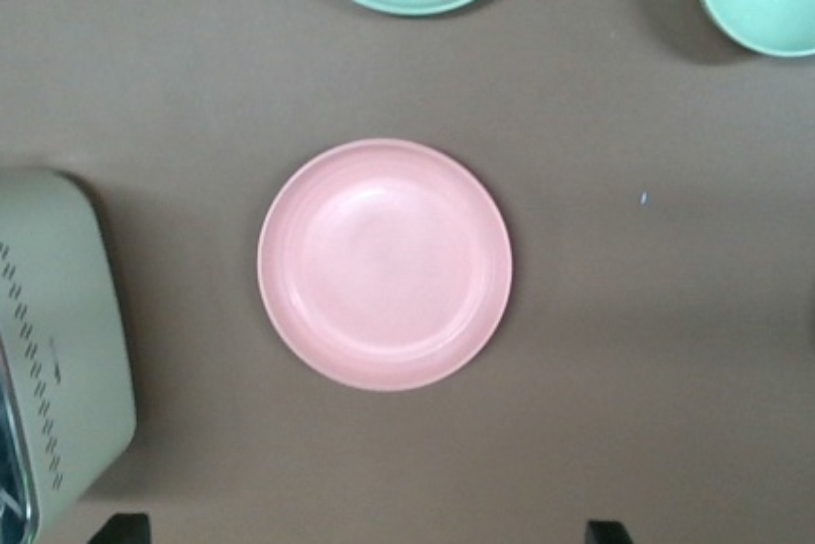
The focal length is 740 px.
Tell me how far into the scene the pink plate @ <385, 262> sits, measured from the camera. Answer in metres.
around 0.596 m
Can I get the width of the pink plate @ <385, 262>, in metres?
around 0.203 m
